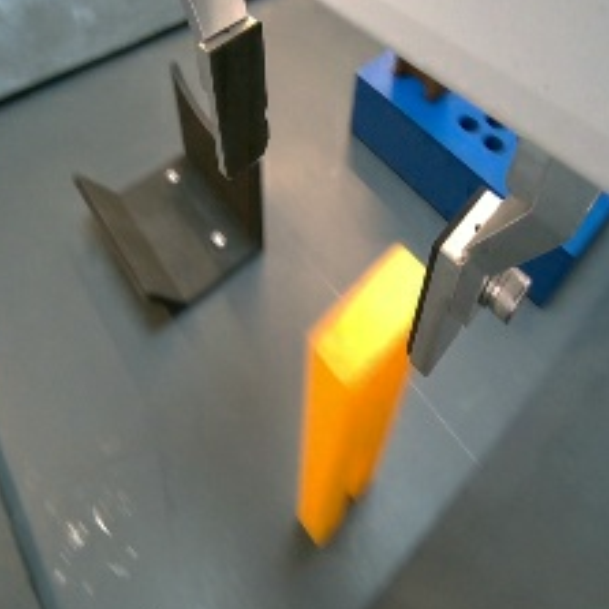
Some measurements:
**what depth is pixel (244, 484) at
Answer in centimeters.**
27.6 cm.

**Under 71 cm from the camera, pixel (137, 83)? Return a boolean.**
True

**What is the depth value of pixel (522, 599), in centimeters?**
19.5 cm.

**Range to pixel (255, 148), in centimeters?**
17.5 cm.

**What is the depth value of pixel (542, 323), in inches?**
13.6 in.

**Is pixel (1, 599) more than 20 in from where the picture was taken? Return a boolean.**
False

